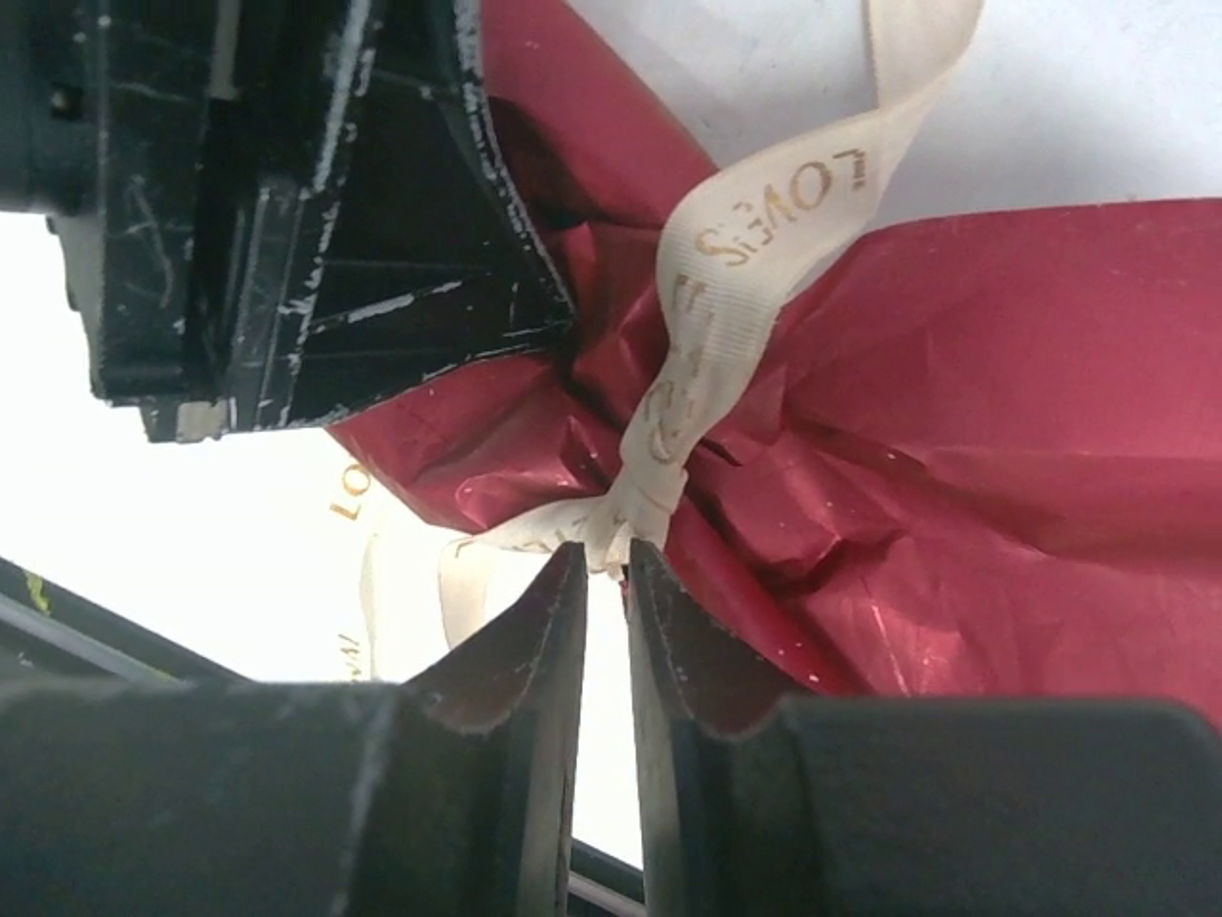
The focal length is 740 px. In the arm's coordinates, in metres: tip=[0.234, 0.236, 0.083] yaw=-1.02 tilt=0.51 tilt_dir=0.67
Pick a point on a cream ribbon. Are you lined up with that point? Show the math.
Cream ribbon: at (749, 239)
Going straight down, the gripper lands at: (610, 524)
Gap right in the image ≈ 0.025 m
Gap up in the image ≈ 0.061 m
Image right, in the arm's axes = (cos(yaw), sin(yaw)) = (cos(-1.02), sin(-1.02)) = (0.523, -0.852)
Image up, in the arm's axes = (-sin(yaw), cos(yaw)) = (0.852, 0.523)
Move = gap right · image right + gap up · image up = 0.025 · (0.523, -0.852) + 0.061 · (0.852, 0.523) = (0.065, 0.011) m
New position = tip + move = (0.234, 0.236) + (0.065, 0.011) = (0.299, 0.247) m
Length of the move = √(0.065² + 0.011²) = 0.066 m
Lined up (within 0.02 m)? 0.066 ≥ 0.02, so no
